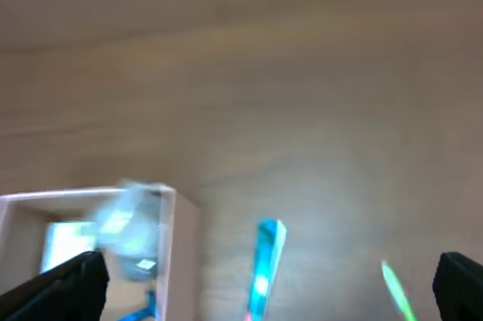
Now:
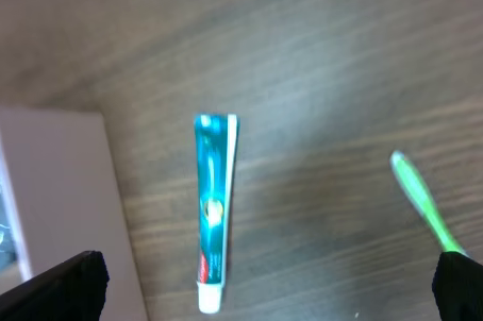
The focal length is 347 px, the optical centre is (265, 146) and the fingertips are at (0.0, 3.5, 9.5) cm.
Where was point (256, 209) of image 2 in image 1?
[289, 291]
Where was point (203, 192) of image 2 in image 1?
[257, 270]
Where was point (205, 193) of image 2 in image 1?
[258, 271]
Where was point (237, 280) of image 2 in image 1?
out of view
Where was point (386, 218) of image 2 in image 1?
[376, 309]
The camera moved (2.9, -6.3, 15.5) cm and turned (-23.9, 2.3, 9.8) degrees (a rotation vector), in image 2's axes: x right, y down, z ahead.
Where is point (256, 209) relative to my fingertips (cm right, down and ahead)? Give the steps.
Same point in image 1: (289, 291)
Lens distortion: small
Without the rotation = (289, 291) rotated by (23.9, -2.3, -9.8) degrees = (284, 135)
Disparity in y = 135 - 209 = -74 px
Pixels from centre = 135 - 146 = -11 px
Depth = (focal length × move down - pixels from centre × move ahead) / disparity = (347 × (-6.3) - (-11) × 15.5) / (-74) = (-2186.1 - (-170.5)) / (-74) = -2015.6 / (-74) = 27.2 cm
Right of the camera = (x - centre x) × depth / focal length = (256 - 265) × 27.2 / 347 = -0.7 cm
Down from the camera = (y - centre y) × depth / focal length = (209 - 146) × 27.2 / 347 = 4.9 cm
From the fingertips = (right, down, depth) - fingertips = (-0.7, 4.9, 27.2) - (0.0, 3.5, 9.5) = (-0.7, 1.4, 17.7) cm
Between the fingers? no
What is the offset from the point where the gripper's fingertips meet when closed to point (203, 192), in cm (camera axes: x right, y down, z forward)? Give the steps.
Same point in image 1: (257, 270)
Lens distortion: small
Without the rotation = (257, 270) rotated by (23.9, -2.3, -9.8) degrees = (252, 122)
Disparity in y = 122 - 192 = -70 px
Pixels from centre = 122 - 146 = -24 px
Depth = (focal length × move down - pixels from centre × move ahead) / disparity = (347 × (-6.3) - (-24) × 15.5) / (-70) = (-2186.1 - (-372)) / (-70) = -1814.1 / (-70) = 25.9 cm
Right of the camera = (x - centre x) × depth / focal length = (203 - 265) × 25.9 / 347 = -4.6 cm
Down from the camera = (y - centre y) × depth / focal length = (192 - 146) × 25.9 / 347 = 3.4 cm
From the fingertips = (right, down, depth) - fingertips = (-4.6, 3.4, 25.9) - (0.0, 3.5, 9.5) = (-4.6, -0.1, 16.4) cm
Between the fingers? no
